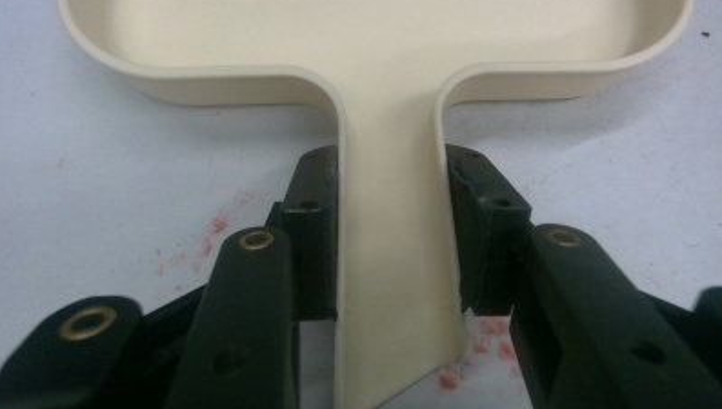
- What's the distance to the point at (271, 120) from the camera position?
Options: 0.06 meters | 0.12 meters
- 0.12 meters
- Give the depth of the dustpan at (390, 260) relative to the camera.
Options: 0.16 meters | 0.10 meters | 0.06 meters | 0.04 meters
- 0.10 meters
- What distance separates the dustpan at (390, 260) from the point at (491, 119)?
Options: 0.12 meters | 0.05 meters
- 0.05 meters
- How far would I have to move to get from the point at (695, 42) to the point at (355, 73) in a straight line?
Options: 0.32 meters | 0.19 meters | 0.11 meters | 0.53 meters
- 0.11 meters
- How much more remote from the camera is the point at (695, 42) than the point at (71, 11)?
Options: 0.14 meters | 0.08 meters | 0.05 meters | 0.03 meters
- 0.03 meters
